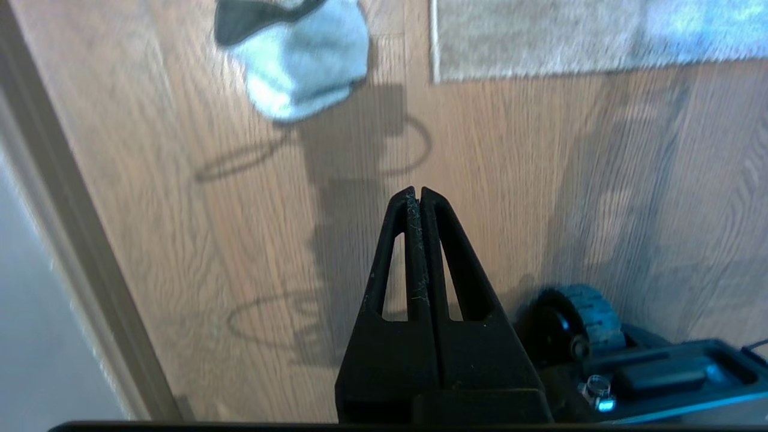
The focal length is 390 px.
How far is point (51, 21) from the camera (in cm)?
36.6
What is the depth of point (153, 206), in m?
0.456
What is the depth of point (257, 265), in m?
0.514
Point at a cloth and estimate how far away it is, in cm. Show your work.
Pixel: (299, 66)
Endpoints: (236, 61), (367, 61)
Size in the image = 367 - 236 = 131 px
True size ≈ 12.6 cm
Distance = focal length * true size / size in the image = 390 * 12.6 / 131 = 37.5 cm
